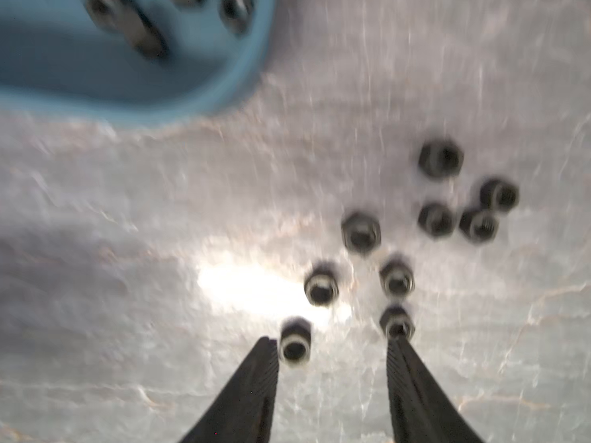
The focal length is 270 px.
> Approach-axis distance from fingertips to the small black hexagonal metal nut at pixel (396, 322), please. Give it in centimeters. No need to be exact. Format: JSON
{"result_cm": 7}
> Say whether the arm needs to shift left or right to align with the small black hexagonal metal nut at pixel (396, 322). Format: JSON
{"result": "right"}
